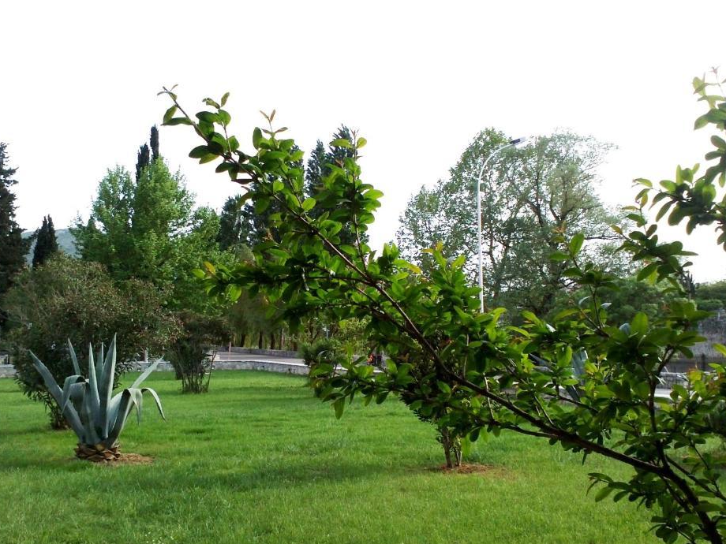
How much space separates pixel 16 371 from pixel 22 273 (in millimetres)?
21243

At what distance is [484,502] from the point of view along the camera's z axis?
5796 mm

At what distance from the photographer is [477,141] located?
101 ft

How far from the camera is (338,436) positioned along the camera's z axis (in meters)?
9.99

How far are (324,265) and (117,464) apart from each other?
7.02m

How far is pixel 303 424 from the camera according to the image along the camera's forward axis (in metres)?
11.6

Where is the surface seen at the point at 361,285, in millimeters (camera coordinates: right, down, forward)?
(-6, 41, 2144)

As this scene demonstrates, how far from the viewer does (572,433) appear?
211 cm

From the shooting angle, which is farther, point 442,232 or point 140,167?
point 140,167

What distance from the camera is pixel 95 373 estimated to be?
8.94 meters

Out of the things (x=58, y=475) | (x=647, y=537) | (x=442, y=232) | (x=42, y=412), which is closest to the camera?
(x=647, y=537)

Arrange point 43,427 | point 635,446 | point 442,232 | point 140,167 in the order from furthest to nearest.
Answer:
point 140,167, point 442,232, point 43,427, point 635,446

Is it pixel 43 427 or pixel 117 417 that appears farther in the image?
pixel 43 427

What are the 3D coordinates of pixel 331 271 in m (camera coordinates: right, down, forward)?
(-0.09, 0.00, 2.04)

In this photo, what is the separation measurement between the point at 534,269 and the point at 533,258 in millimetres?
395

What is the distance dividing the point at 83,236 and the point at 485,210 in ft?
79.4

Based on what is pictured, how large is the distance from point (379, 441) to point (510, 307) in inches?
643

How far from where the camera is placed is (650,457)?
6.46 feet

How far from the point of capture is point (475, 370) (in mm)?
2082

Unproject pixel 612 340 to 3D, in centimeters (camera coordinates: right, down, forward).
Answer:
(64, 18, 173)

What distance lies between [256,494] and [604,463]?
4073 millimetres

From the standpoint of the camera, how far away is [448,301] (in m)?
2.00

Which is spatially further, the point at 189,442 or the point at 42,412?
the point at 42,412
